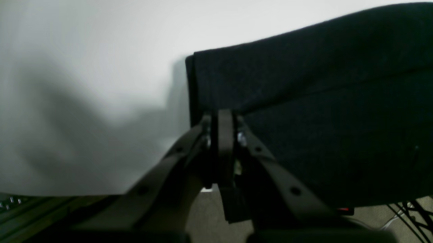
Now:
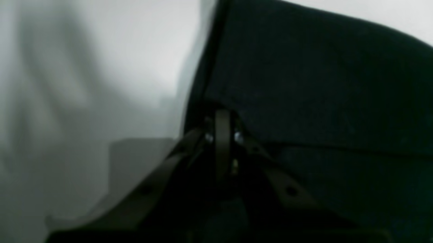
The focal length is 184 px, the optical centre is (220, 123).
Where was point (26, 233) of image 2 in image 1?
[132, 145]
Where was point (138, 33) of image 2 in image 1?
out of view
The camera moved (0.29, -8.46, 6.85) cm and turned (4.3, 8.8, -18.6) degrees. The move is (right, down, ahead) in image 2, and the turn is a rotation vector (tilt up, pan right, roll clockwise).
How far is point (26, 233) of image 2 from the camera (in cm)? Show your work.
In image 1: (132, 145)
Lens distortion: too large to triangulate
Depth by eye ≈ 14.0 cm
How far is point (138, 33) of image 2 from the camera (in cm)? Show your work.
In image 1: out of view, so can't triangulate
Depth by eye ≈ 13.1 cm
